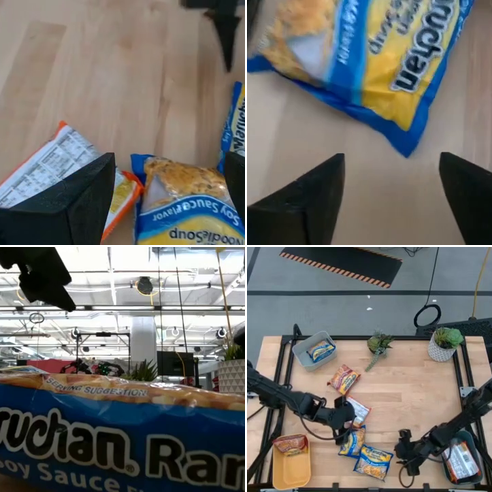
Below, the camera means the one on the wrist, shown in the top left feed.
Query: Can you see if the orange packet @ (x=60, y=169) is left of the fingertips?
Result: Yes.
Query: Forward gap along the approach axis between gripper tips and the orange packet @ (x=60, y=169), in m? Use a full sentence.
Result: The approach depth from the fingertips to the orange packet @ (x=60, y=169) is about 0.078 meters.
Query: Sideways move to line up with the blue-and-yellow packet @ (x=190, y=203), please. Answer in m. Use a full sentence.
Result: The arm's lateral step to align the jaws with the blue-and-yellow packet @ (x=190, y=203) is 0.023 meters right.
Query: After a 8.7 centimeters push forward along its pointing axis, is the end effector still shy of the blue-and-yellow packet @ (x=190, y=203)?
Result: No.
